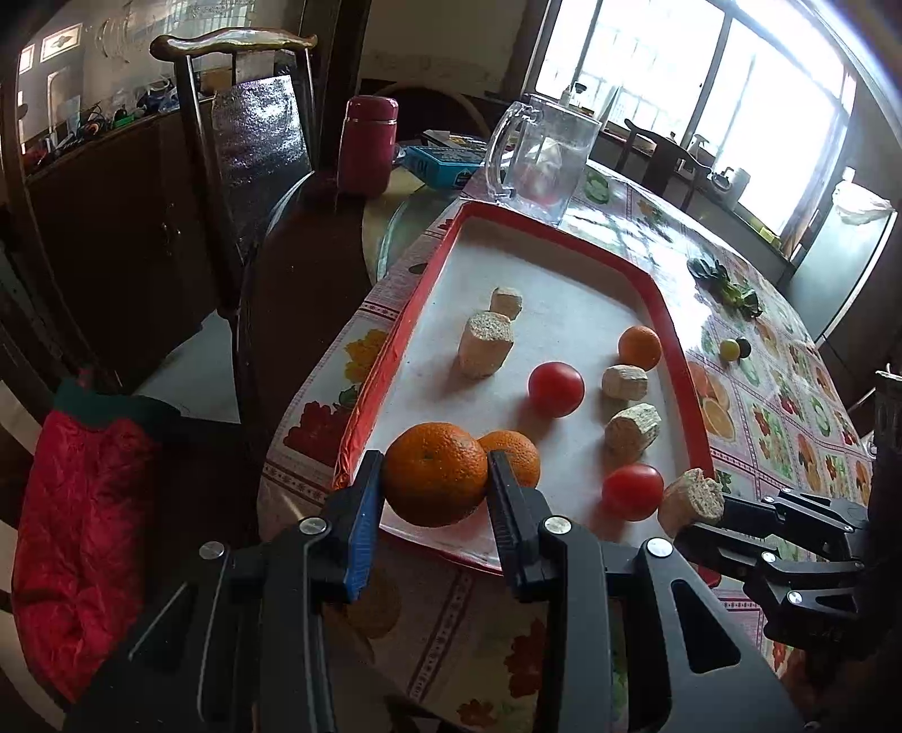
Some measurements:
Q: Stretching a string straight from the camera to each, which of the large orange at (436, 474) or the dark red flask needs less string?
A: The large orange.
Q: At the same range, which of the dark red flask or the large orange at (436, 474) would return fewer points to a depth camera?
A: The large orange.
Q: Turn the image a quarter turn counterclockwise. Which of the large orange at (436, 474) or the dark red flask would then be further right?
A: The large orange.
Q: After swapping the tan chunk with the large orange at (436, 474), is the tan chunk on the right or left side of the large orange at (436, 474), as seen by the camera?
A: Left.
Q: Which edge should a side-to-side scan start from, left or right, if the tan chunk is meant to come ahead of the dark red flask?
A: Right.
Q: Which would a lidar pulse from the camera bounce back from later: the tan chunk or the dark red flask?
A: The dark red flask.
